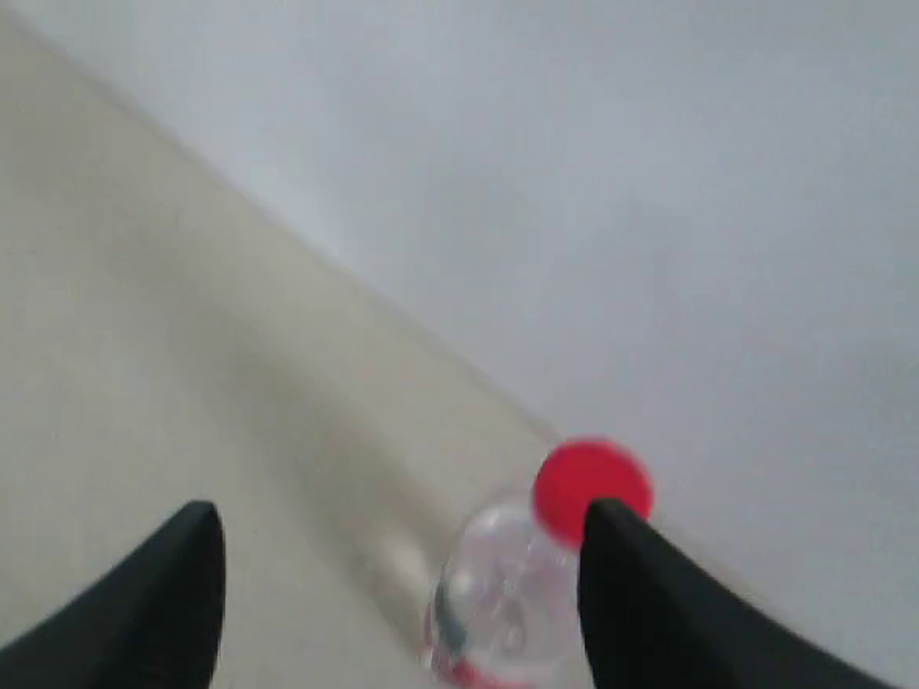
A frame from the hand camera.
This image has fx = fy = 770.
How would you describe where the bottle @ (x=500, y=618) is, relative to the fingers, on all three gripper axes? I need it in mm. No need to be exact. Positive means right and up and forward.
=> +34, -119, +128
